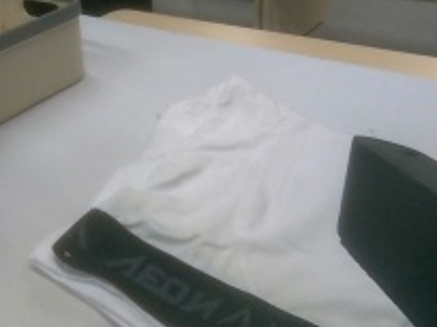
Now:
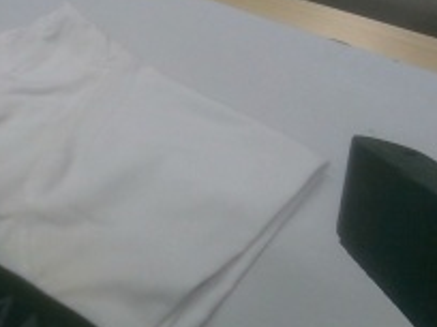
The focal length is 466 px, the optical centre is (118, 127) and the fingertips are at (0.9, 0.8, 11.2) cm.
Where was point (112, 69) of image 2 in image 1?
[285, 127]
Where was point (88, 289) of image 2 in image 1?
[316, 306]
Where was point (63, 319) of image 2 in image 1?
out of view
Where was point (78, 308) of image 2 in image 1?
[312, 320]
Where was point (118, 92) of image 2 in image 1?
[295, 146]
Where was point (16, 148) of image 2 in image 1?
[216, 193]
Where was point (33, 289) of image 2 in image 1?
[265, 304]
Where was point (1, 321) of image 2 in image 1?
out of view
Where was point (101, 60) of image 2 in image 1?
[274, 120]
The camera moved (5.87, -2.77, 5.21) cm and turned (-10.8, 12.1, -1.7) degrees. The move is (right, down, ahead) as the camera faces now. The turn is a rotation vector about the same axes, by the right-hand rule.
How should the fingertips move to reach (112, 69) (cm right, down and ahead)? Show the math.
In image 1: (285, 127)
Lens distortion: small
Corrected for the turn = (285, 127) rotated by (10.8, -12.1, 1.7) degrees = (183, 43)
Parallax in x = 183 − 112 = 71 px
Pixels from centre = 183 − 118 = 65 px
Depth = (focal length × move right − pixels from centre × move ahead) / parallax = (466 × 5.87 − 65 × 5.21) / 71 = (2735.42 − 338.65) / 71 = 2396.77 / 71 = 33.8 cm
Right of the camera = (x − centre x) × depth / focal length = (112 − 118) × 33.8 / 466 = -0.4 cm
Down from the camera = (y − centre y) × depth / focal length = (69 − 127) × 33.8 / 466 = -4.2 cm
From the fingertips = (right, down, depth) − fingertips = (-0.4, -4.2, 33.8) − (0.9, 0.8, 11.2) = (-1.3, -5.0, 22.6) cm
Between the fingers? no
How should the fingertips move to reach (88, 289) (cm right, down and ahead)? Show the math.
In image 1: (316, 306)
Lens distortion: small
Corrected for the turn = (316, 306) rotated by (10.8, -12.1, 1.7) degrees = (197, 207)
Parallax in x = 197 − 88 = 109 px
Pixels from centre = 197 − 118 = 79 px
Depth = (focal length × move right − pixels from centre × move ahead) / parallax = (466 × 5.87 − 79 × 5.21) / 109 = (2735.42 − 411.59) / 109 = 2323.83 / 109 = 21.3 cm
Right of the camera = (x − centre x) × depth / focal length = (88 − 118) × 21.3 / 466 = -1.4 cm
Down from the camera = (y − centre y) × depth / focal length = (289 − 127) × 21.3 / 466 = 7.4 cm
From the fingertips = (right, down, depth) − fingertips = (-1.4, 7.4, 21.3) − (0.9, 0.8, 11.2) = (-2.3, 6.6, 10.1) cm
Between the fingers? no
